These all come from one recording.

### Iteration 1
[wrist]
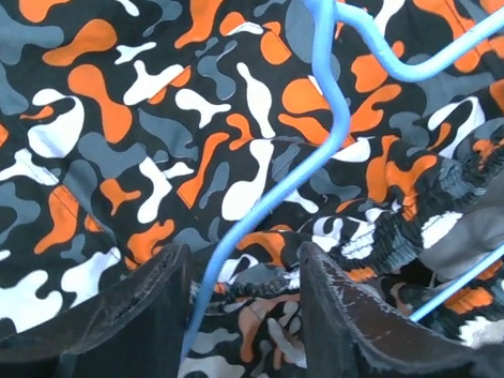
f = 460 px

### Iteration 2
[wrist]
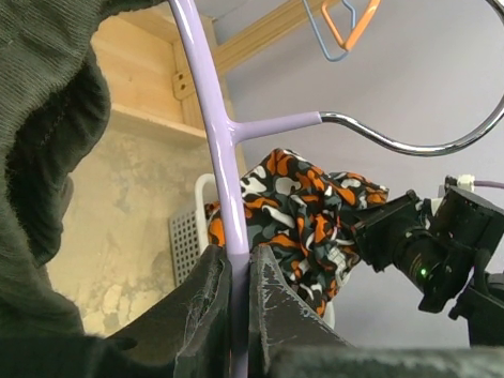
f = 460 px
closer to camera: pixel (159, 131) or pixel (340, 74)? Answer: pixel (159, 131)
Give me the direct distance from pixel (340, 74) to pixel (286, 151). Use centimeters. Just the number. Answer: 30.2
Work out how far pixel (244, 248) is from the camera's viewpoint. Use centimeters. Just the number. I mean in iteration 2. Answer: 12.5
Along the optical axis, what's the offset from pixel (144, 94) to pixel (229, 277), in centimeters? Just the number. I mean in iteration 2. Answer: -68.0
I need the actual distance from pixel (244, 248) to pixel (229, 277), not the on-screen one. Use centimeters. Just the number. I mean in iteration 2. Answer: 1.3
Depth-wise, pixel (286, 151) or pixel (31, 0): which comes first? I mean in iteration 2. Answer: pixel (31, 0)
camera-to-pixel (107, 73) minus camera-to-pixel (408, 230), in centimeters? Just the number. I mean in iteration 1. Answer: 13.7
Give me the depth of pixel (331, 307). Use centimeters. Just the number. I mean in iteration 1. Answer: 9.0
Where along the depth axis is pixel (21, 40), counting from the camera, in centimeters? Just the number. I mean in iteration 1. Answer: 30.7
